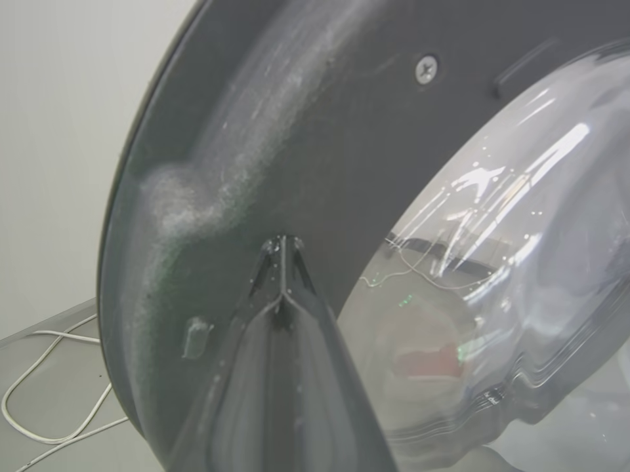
- I'd like the distance from the camera to the point at (115, 433). Roughly is fine. Spell it out.
- Twenty-three inches.
- Is the point at (21, 375) more than 40 inches from where the picture was taken? True or false?
- False.
- In this picture, how far from the camera is the point at (46, 341)? Roughly is fine. Spell it out.
- Thirty inches.
- Camera-to-point at (33, 347) range? Roughly is fine. Spell it out.
- Twenty-nine inches.
- what is distance between the point at (33, 347) and the point at (21, 375)
Roughly is fine. Spell it out.
- Three inches.
- Please identify which of the point at (44, 456) and the point at (27, 345) is nearest the camera.
- The point at (44, 456).
- The point at (46, 341) from the point at (41, 377), distance? Roughly is fine. Spell it out.
- Five inches.
- Estimate depth: the point at (41, 377). Roughly is fine. Spell it out.
- Twenty-six inches.
